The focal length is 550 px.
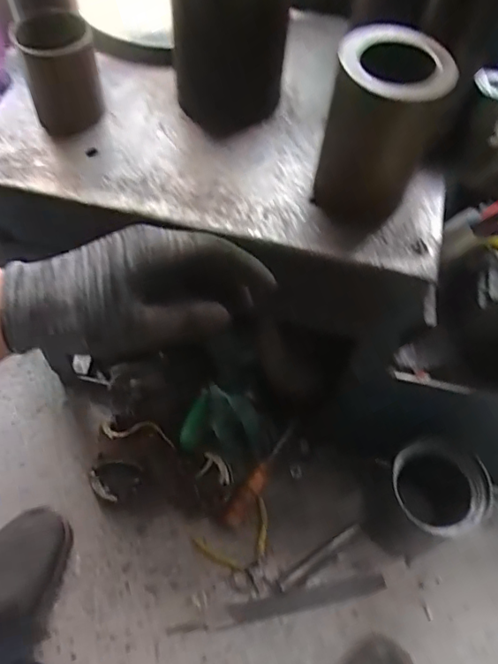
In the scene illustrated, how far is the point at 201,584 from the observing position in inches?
29.07

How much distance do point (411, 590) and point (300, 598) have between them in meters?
0.15

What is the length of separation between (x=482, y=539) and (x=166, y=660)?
0.47 meters

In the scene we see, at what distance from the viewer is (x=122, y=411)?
0.82 m

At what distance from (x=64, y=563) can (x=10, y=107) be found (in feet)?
1.92

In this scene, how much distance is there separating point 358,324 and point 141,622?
48.7 cm

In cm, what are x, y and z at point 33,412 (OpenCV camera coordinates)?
(-33.4, 12.5, 85.1)

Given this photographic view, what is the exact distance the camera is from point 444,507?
83.1cm

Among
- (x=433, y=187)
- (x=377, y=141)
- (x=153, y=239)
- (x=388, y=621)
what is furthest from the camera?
(x=388, y=621)

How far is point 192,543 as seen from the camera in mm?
754

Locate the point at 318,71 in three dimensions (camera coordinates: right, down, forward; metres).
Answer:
(0.080, -0.300, 0.627)

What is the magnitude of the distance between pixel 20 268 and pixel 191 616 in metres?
0.55

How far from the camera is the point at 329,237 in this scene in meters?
0.50

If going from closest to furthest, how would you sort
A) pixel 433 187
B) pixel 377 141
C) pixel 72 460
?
1. pixel 377 141
2. pixel 433 187
3. pixel 72 460

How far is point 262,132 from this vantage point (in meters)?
0.56

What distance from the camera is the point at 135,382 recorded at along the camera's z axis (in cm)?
80.2

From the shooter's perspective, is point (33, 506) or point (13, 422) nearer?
point (33, 506)

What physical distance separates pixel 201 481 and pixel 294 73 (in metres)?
0.53

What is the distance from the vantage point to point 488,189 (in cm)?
67.1

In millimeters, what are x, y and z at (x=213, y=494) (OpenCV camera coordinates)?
(-49, 224, 755)

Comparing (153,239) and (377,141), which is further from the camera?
(377,141)

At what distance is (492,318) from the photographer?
1.944 ft

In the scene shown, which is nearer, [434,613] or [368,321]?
[368,321]
